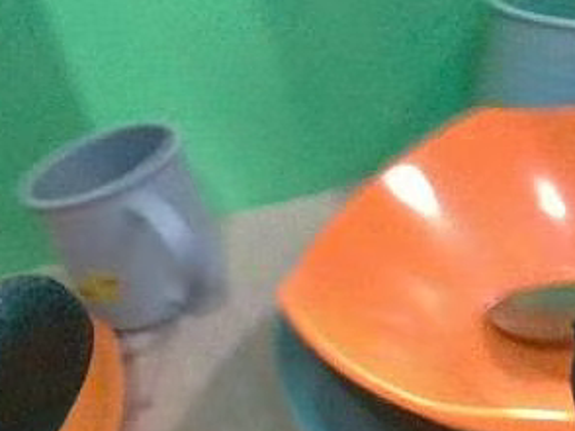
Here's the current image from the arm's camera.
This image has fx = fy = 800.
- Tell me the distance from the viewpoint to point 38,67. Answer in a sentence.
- The camera is 0.433 m from point 38,67.
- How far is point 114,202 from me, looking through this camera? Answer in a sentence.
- The camera is 0.354 m from point 114,202.
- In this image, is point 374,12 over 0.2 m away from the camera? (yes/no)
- yes
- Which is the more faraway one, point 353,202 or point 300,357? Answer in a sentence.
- Point 353,202 is the farther one.
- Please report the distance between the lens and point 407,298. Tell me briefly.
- Looks like 0.315 m.
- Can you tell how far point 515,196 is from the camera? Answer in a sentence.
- That's 0.345 m.
